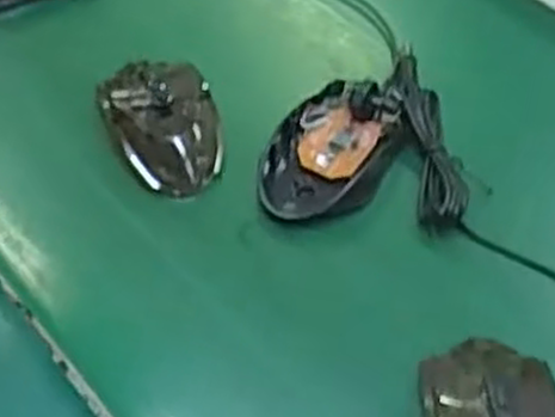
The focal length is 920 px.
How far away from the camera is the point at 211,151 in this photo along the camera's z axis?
1.718 feet

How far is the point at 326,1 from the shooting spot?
64.3cm

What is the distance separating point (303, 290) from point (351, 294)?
2.4cm

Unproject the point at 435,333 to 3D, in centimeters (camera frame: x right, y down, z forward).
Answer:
(7.8, 6.2, 45.6)

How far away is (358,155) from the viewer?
52.2cm

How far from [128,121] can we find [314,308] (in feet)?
0.49

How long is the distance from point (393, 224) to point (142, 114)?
6.04 inches

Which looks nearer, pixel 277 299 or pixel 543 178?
pixel 277 299

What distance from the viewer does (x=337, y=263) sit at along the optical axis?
19.02 inches

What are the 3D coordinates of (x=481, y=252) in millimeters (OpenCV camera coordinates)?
(109, 24, 490)

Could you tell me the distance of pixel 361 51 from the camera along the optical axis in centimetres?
61.1

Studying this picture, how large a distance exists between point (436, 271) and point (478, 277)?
2.2cm

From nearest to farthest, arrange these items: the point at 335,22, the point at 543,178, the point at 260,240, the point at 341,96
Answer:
1. the point at 260,240
2. the point at 341,96
3. the point at 335,22
4. the point at 543,178

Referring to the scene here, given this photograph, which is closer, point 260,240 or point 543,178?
point 260,240

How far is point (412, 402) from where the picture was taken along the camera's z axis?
43.7 cm

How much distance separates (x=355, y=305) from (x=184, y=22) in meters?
0.27

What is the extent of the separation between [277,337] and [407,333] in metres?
0.07

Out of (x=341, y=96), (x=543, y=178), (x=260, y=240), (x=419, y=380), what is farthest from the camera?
(x=543, y=178)

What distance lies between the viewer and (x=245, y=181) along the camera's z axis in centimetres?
52.0

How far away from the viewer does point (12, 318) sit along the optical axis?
46.0cm

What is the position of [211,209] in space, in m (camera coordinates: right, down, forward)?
(-0.036, 0.000, 0.512)

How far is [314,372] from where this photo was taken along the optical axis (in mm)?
455

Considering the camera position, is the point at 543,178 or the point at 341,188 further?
the point at 543,178
